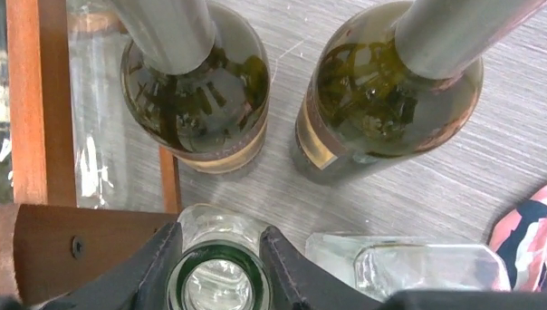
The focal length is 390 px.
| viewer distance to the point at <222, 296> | 12.7 cm. |
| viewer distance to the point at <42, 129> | 11.8 cm. |
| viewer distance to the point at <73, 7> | 34.4 cm. |
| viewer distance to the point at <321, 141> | 22.8 cm. |
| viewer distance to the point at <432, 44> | 13.7 cm. |
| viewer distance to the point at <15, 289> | 9.2 cm. |
